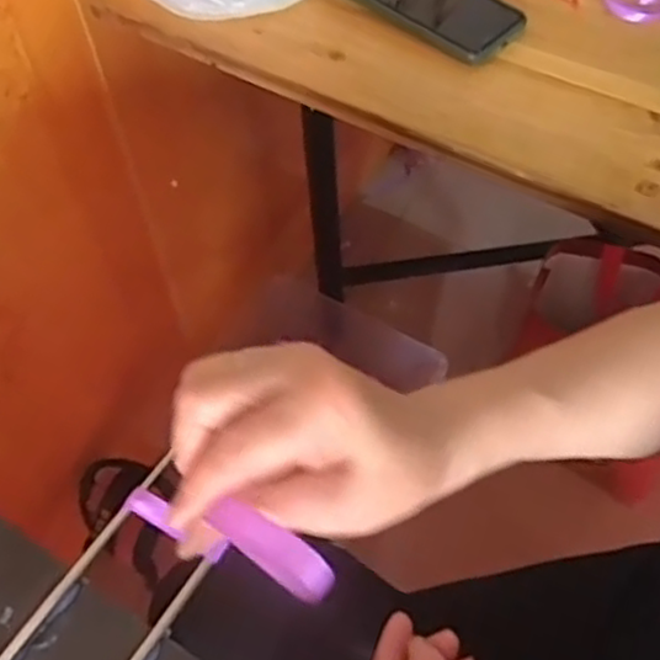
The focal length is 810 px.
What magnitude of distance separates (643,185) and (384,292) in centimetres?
84.8

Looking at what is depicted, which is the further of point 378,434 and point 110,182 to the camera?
point 110,182

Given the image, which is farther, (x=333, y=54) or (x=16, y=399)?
(x=16, y=399)

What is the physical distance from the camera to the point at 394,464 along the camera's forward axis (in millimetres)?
340

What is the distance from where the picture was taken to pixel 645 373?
399mm

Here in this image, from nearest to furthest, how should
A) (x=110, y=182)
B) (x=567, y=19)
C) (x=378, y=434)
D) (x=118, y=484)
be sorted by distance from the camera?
(x=378, y=434) → (x=567, y=19) → (x=110, y=182) → (x=118, y=484)

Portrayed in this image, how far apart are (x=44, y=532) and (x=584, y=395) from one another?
2.540 ft

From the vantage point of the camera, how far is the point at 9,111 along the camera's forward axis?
0.666 meters

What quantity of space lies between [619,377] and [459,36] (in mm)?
614

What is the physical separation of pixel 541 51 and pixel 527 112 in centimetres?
6.9

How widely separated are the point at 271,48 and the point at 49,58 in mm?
193

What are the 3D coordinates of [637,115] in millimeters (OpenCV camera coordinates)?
(226, -157, 562)

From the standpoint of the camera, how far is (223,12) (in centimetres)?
62.4

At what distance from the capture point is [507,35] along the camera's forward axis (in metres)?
0.616

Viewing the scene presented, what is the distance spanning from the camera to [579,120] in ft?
1.827

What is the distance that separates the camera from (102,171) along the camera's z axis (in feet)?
2.609

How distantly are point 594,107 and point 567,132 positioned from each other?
0.038 meters

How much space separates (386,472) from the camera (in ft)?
1.115

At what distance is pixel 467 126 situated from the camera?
22.11 inches

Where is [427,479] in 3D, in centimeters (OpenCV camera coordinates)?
(4.3, 6.3, 35.5)

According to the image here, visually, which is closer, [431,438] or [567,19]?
[431,438]

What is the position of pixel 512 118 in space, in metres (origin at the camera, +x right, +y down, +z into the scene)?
(0.133, -0.153, 0.563)

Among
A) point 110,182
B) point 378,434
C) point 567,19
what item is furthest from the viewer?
point 110,182
